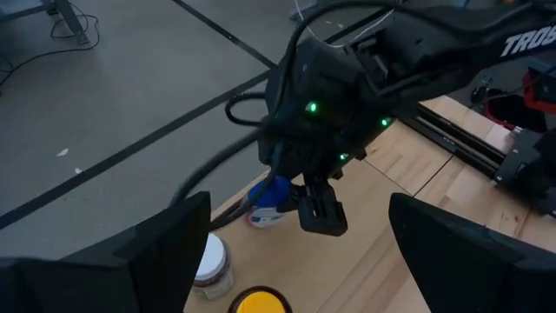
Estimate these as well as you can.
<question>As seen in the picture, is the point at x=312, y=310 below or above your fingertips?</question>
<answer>below</answer>
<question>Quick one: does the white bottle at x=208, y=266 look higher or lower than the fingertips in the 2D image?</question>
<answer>lower</answer>
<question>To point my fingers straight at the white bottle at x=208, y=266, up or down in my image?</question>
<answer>down</answer>
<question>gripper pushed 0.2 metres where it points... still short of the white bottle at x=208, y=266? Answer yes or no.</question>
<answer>no</answer>
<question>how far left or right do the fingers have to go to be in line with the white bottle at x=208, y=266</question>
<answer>0.088 metres to the left</answer>
